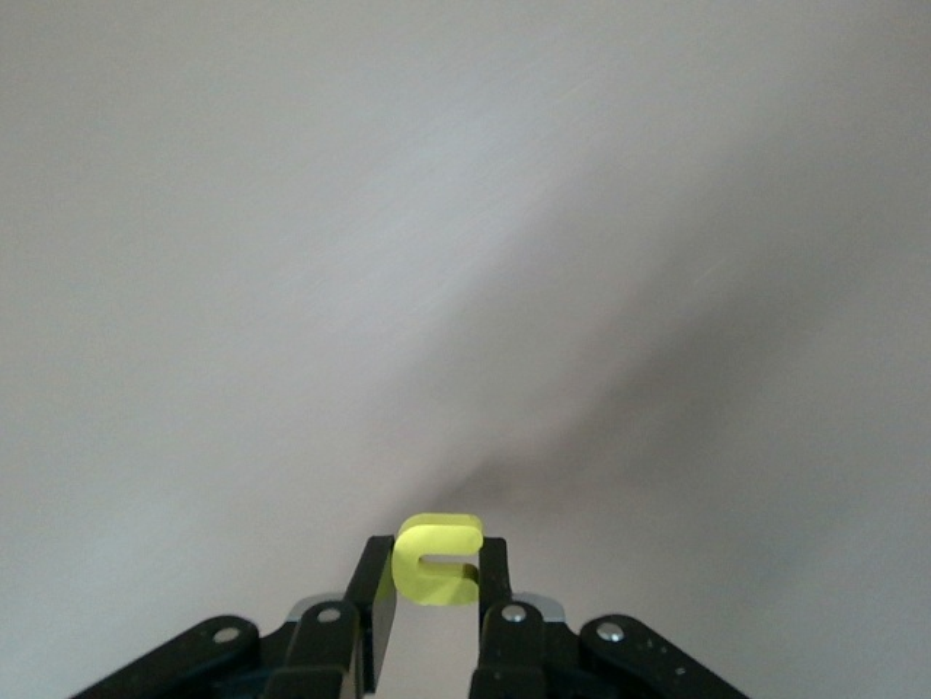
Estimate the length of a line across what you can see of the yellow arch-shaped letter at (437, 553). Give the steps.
Actual size ≈ 2.4 cm
Edge pixels: (437, 514), (437, 605)
Apparent size = 605 - 514 = 91 px
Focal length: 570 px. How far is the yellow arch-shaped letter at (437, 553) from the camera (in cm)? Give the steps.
Distance = focal length × actual size / apparent size = 570 × 2.4 / 91 = 15.0 cm
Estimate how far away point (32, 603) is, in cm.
24.0
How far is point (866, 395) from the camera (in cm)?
20.1
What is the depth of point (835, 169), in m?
0.19
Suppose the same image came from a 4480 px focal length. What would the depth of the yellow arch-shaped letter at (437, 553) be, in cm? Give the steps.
Distance = focal length × actual size / apparent size = 4480 × 2.4 / 91 = 118.2 cm
